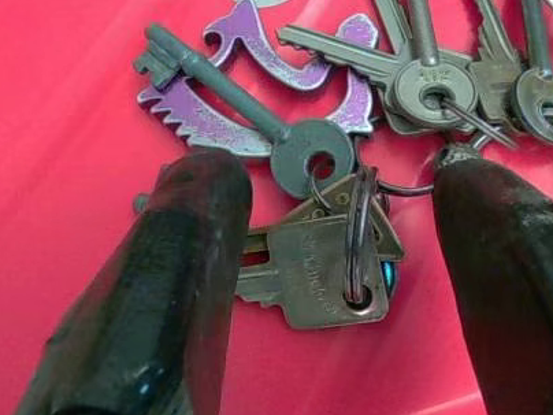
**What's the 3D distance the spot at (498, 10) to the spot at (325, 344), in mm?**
About 91 millimetres

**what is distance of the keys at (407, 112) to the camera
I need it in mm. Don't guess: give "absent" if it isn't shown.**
About 119 millimetres

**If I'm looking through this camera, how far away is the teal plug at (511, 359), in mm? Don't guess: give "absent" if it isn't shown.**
absent

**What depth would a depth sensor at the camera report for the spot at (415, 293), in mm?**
About 119 millimetres

